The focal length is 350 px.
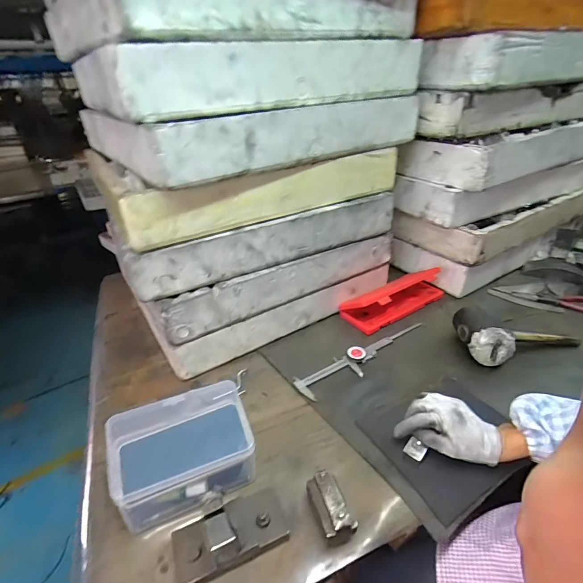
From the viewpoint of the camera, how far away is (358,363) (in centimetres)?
69.1

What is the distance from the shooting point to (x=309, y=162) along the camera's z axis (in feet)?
2.031

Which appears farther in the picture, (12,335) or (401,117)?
(12,335)

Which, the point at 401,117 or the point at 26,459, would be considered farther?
the point at 26,459

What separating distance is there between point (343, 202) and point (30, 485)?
153.4cm

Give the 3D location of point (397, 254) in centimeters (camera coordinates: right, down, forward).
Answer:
(31.0, -10.9, 102.5)

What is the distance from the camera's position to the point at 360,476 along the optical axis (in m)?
0.502

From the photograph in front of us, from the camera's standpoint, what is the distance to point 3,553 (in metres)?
1.143

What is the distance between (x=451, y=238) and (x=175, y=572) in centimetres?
81.2

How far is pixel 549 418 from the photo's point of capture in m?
0.459

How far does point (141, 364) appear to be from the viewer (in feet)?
2.420

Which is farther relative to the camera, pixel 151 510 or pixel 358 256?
pixel 358 256

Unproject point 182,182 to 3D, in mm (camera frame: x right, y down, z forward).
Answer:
(-153, -153, 495)

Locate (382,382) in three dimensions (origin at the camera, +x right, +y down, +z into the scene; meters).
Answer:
(0.168, 0.168, 0.650)

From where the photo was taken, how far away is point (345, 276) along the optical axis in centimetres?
79.5

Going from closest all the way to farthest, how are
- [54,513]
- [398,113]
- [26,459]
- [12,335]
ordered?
[398,113] < [54,513] < [26,459] < [12,335]

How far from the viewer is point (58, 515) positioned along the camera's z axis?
1.198 m

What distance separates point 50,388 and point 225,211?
67.80 inches

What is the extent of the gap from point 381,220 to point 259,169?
328 millimetres

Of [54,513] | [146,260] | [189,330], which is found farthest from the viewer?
[54,513]

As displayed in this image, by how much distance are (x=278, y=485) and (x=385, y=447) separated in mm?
173

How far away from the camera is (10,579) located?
1.083 m

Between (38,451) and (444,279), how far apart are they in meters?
1.693
